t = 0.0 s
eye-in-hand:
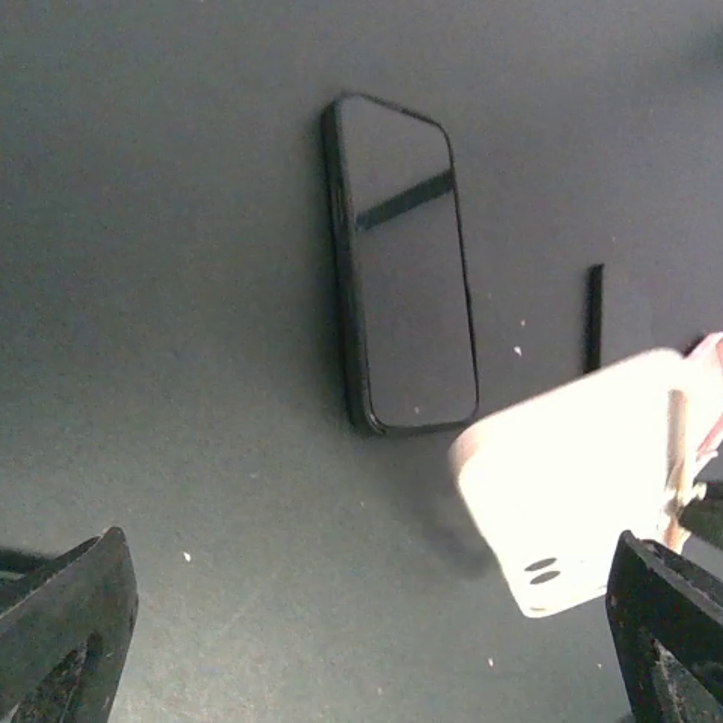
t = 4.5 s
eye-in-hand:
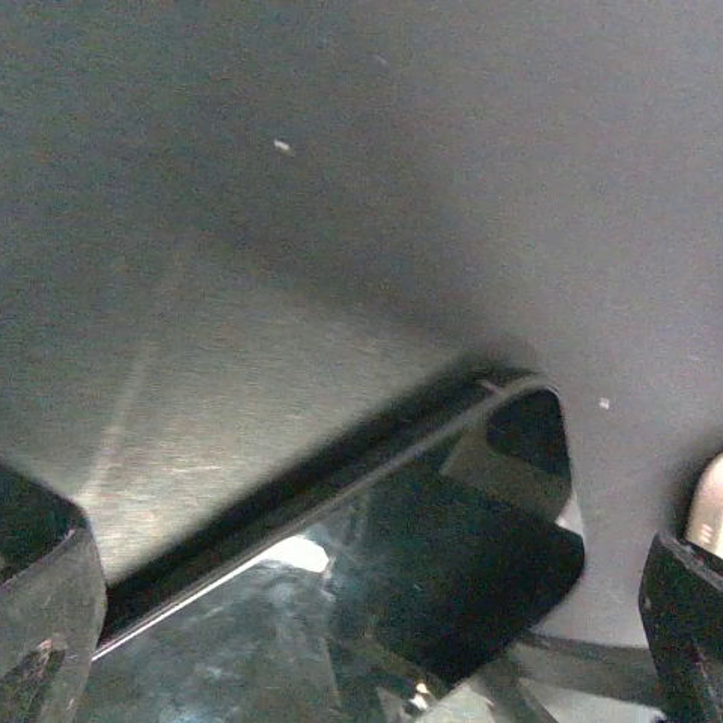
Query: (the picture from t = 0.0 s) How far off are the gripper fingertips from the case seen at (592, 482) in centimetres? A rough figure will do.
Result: 15 centimetres.
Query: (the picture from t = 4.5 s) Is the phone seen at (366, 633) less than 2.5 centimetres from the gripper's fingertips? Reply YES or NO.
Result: NO
